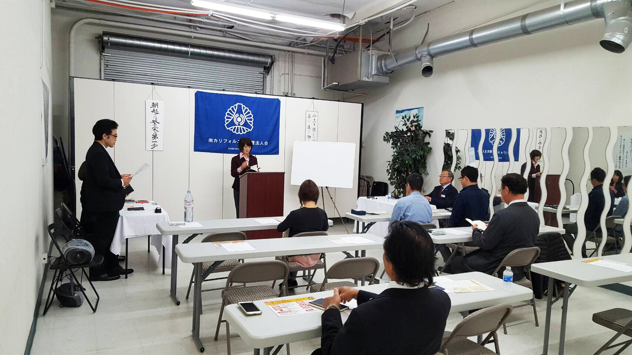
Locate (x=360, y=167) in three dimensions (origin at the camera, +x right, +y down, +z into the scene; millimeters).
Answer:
(958, -211, 9016)

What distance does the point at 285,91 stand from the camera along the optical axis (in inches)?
355

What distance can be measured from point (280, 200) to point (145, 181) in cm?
235

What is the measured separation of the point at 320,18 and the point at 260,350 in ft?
22.4

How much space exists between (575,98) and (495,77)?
1.34m

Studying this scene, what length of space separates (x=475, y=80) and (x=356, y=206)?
2869mm

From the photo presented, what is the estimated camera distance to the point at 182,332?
321cm

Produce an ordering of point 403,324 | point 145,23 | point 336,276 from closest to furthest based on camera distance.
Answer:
point 403,324 → point 336,276 → point 145,23

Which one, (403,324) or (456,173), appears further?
(456,173)

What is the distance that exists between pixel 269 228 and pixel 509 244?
2.12 m

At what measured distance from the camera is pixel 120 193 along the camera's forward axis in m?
4.18

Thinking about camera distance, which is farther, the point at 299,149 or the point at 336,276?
the point at 299,149

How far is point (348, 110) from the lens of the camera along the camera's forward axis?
8398 millimetres

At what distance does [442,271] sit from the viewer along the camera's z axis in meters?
4.46

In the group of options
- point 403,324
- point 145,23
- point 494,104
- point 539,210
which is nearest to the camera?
point 403,324

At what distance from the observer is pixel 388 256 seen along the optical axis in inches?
66.0

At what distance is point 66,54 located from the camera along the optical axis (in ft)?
23.1

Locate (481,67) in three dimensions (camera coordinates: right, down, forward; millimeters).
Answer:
(2595, -1731, 6574)

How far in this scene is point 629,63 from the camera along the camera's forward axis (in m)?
4.67

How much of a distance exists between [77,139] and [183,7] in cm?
291

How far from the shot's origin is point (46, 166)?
4430 millimetres

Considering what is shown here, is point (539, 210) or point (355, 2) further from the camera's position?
point (355, 2)

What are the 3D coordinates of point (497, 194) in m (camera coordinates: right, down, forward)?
(2.54, 0.24, 5.89)
